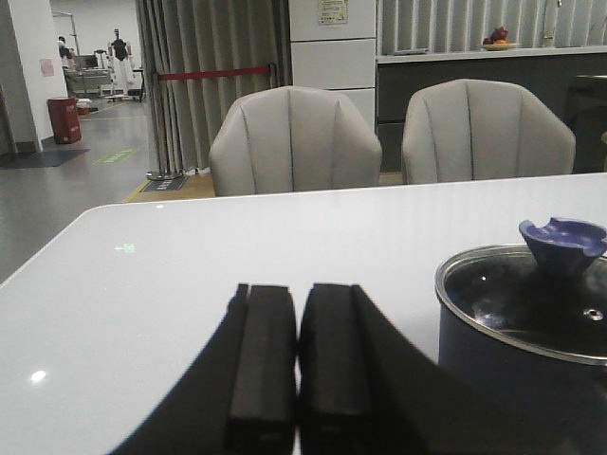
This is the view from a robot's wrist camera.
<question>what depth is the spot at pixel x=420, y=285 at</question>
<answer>54.1 centimeters</answer>
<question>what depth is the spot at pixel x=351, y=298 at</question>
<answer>10.8 centimeters</answer>
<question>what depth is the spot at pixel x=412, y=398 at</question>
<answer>7.2 centimeters</answer>
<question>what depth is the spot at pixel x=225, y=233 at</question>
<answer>72.3 centimeters</answer>
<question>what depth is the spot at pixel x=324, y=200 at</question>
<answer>85.8 centimeters</answer>
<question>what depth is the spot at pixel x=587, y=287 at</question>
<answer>31.6 centimeters</answer>
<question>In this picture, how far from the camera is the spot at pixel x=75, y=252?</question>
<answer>66.9 centimeters</answer>
